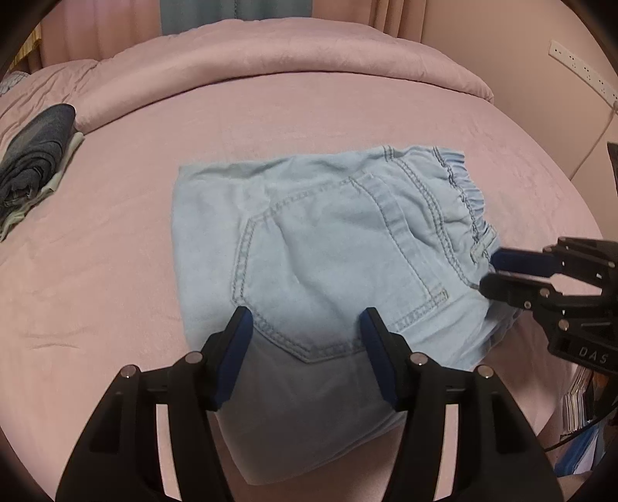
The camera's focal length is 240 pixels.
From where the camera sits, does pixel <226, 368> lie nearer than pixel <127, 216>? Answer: yes
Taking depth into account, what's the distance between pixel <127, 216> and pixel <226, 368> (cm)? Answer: 17.9
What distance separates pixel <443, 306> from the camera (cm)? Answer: 12.1
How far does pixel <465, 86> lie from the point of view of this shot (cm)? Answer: 42.7
